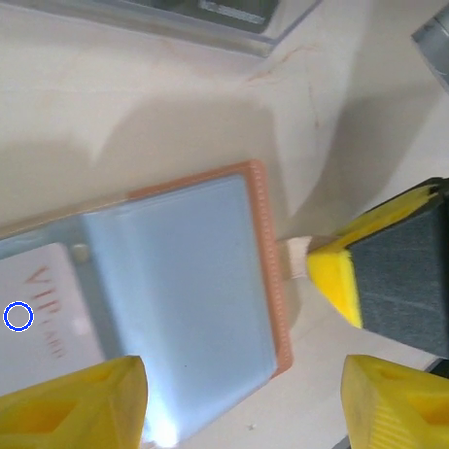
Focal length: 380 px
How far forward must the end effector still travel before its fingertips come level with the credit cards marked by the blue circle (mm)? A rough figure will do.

23 millimetres

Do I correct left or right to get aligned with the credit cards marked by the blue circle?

Left

